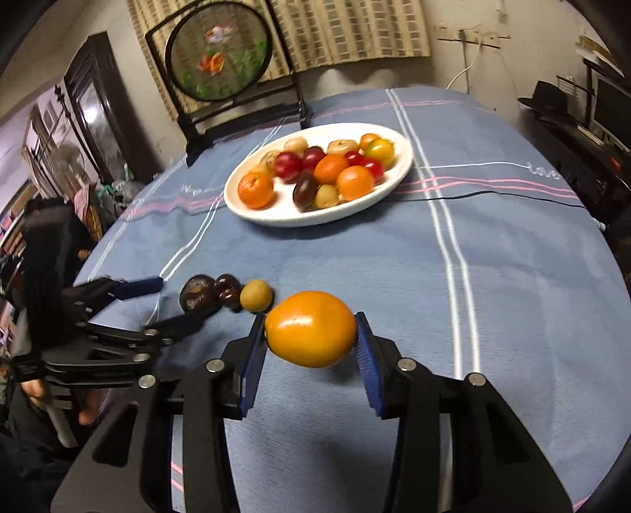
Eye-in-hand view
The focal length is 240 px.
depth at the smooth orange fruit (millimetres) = 100
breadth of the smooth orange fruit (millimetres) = 42
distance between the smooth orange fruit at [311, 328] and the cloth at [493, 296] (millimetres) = 144
